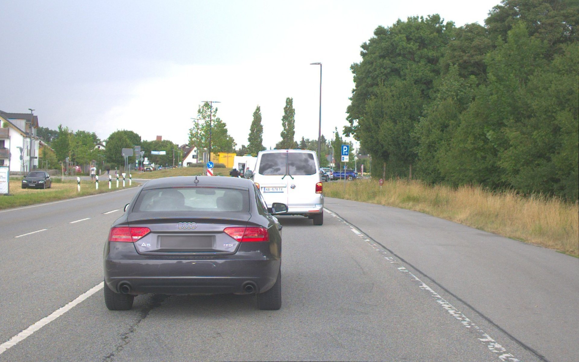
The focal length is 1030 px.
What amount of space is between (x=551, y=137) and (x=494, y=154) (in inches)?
141

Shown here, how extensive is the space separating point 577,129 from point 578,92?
13.1ft

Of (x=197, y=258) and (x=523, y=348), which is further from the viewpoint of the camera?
(x=197, y=258)

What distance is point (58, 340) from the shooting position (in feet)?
29.7

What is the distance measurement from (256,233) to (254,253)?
20 cm

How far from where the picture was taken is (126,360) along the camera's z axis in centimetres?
823

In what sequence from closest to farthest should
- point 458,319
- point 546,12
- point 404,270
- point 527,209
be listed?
1. point 458,319
2. point 404,270
3. point 527,209
4. point 546,12

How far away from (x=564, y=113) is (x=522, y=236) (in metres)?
13.8

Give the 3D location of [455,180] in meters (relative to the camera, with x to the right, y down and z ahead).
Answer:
(7.81, 0.17, 47.98)

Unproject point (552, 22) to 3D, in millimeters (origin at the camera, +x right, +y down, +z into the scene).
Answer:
(15813, -9165, 61633)

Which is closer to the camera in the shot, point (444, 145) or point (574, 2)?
point (444, 145)

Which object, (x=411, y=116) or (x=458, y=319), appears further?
(x=411, y=116)

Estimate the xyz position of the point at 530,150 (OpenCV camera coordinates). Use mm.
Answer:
(9343, -1006, 39714)

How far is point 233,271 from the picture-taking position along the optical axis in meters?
9.71

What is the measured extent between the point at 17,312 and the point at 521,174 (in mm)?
32866

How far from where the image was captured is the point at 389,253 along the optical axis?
18.2 metres

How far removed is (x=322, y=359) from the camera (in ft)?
27.0

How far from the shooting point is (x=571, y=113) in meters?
37.5

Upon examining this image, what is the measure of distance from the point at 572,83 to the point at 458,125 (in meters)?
16.3

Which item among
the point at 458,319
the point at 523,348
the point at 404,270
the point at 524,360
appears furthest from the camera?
the point at 404,270

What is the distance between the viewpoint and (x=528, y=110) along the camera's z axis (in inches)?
1687

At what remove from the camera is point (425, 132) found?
209 ft

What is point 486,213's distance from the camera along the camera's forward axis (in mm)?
32279
